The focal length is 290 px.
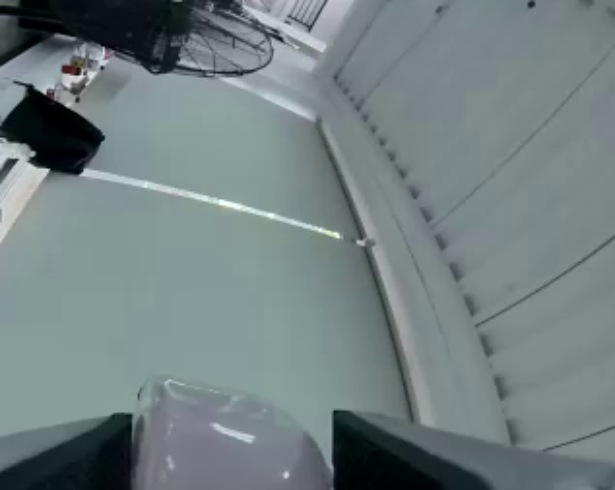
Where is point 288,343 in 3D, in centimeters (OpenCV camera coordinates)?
(-7.7, 43.9, 125.6)

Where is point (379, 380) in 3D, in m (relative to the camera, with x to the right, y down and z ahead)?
(0.387, 0.684, 1.425)

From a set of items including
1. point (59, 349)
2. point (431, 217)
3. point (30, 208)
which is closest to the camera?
point (59, 349)

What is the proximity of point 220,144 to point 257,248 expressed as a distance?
93.6 centimetres

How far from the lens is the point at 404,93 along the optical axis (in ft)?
8.88

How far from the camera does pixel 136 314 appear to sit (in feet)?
3.10

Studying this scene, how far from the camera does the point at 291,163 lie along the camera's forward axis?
232.9cm

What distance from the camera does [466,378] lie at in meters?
1.42

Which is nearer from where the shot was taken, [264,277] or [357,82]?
[264,277]

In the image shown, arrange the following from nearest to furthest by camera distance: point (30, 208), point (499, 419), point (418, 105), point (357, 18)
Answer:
point (30, 208) → point (499, 419) → point (418, 105) → point (357, 18)

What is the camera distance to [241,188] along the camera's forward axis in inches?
70.32

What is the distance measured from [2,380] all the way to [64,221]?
708mm

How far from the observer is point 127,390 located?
2.499 feet

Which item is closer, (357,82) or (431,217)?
(431,217)

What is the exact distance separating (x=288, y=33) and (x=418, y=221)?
6.51m

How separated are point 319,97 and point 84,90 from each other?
2.49 m

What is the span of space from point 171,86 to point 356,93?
2.18m

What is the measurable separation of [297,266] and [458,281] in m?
1.07

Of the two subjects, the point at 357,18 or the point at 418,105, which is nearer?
the point at 418,105

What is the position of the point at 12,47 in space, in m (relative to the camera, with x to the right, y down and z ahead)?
(-1.781, -1.368, 1.107)

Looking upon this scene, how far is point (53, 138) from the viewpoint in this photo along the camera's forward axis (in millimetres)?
1023

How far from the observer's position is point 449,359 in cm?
146.9

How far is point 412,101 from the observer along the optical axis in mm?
2602
